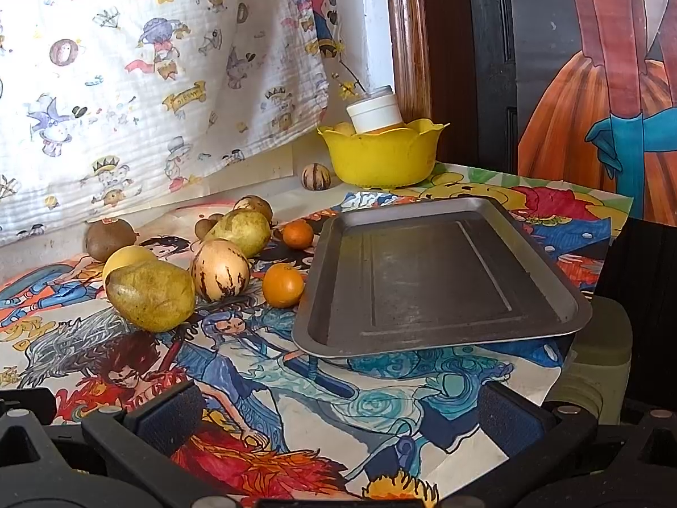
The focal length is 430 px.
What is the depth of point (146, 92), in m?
0.440
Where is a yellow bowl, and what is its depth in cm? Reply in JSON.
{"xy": [381, 155], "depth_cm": 61.9}
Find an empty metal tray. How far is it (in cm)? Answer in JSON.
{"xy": [437, 277], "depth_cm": 35.6}
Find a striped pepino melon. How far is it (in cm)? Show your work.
Pixel: (220, 269)
Edge pixels: (211, 239), (227, 296)
Size in the image = √((227 - 211)² + (296 - 239)²) = 59 px
Real size ≈ 4.9 cm
Distance from the camera = focal length · real size / size in the image = 430 · 4.9 / 59 = 35.7 cm
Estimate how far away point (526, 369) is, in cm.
22.7
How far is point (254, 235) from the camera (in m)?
0.420
